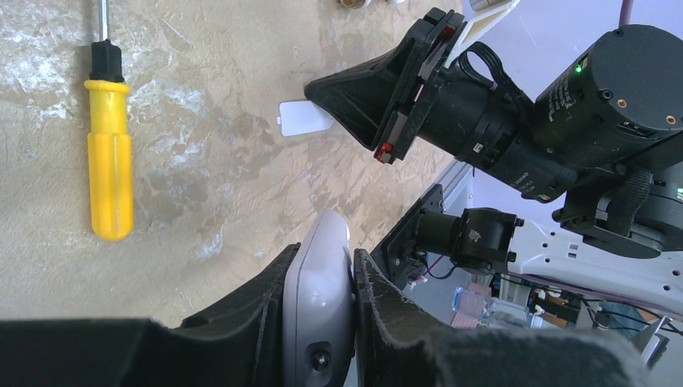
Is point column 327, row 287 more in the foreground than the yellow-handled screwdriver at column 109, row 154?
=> Yes
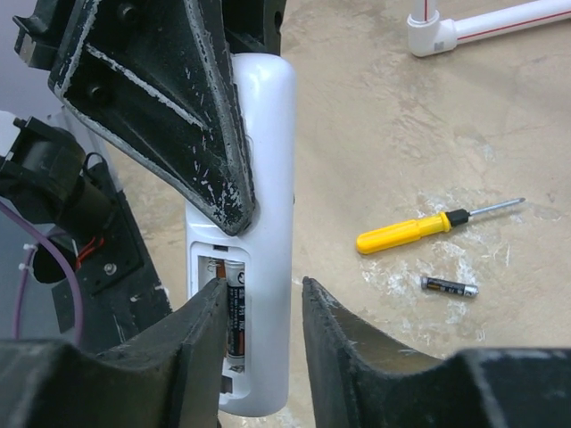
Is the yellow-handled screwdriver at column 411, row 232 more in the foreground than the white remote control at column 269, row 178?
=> No
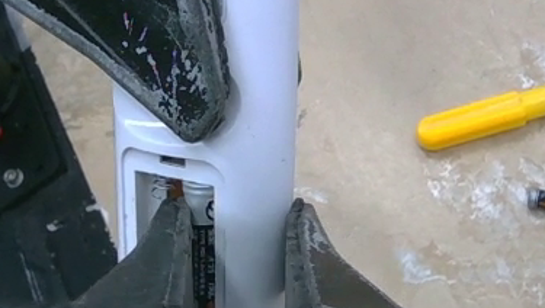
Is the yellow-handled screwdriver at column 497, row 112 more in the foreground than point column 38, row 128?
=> Yes
